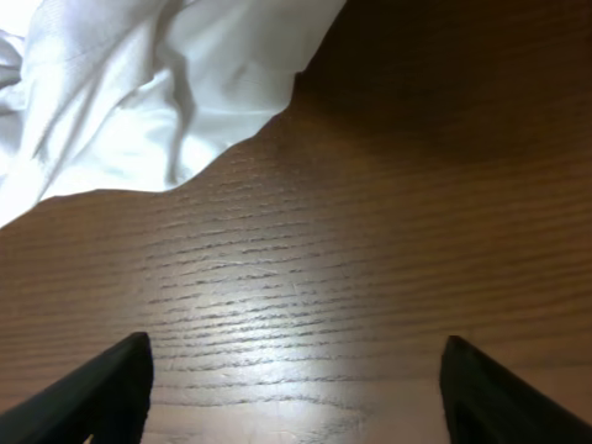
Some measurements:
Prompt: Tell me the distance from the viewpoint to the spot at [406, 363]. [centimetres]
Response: 18 cm

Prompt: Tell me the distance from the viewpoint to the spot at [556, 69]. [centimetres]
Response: 15 cm

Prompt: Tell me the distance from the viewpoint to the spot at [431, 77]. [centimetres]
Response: 15 cm

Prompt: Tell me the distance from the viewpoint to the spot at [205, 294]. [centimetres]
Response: 18 cm

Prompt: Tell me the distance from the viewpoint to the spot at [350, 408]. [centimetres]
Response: 19 cm

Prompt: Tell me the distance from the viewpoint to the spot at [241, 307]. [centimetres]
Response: 18 cm

